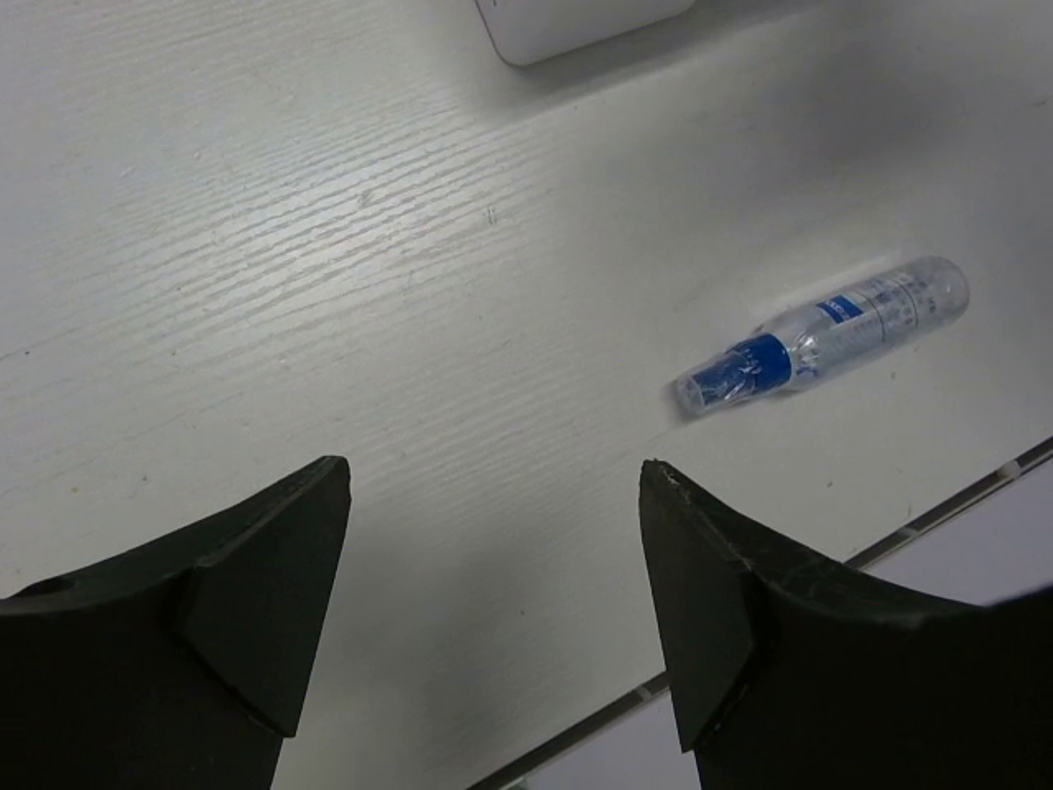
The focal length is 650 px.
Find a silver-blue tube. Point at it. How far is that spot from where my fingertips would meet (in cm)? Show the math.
Where the fingertips would meet: pixel (490, 474), depth ≈ 14.9 cm
Silver-blue tube: pixel (823, 338), depth ≈ 25.7 cm
Forward = object depth - fingertip depth = 25.7 - 14.9 = 10.8 cm
Right of the fingertips ≈ 12.9 cm
Down from the fingertips ≈ -4.2 cm
Distance = sqrt(forward^2 + right^2 + down^2) = sqrt(10.8^2 + 12.9^2 + (-4.2)^2) = 17.3 cm
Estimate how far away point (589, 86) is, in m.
0.262
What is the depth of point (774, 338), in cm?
25.9
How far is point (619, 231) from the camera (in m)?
0.266
